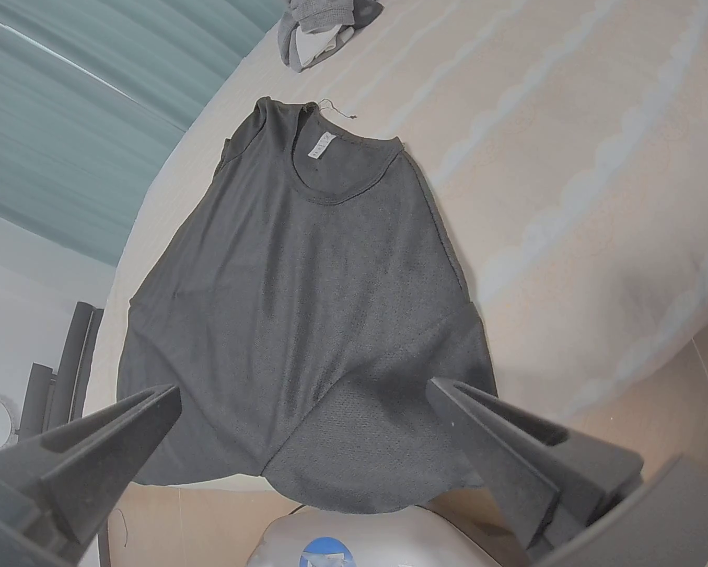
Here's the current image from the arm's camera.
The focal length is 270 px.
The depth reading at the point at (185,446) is 24cm.
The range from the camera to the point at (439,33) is 21cm.
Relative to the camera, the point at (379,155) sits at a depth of 20cm.
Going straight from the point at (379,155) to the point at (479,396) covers 18cm.
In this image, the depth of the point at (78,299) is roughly 160cm.
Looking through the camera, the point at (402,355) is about 14cm away.
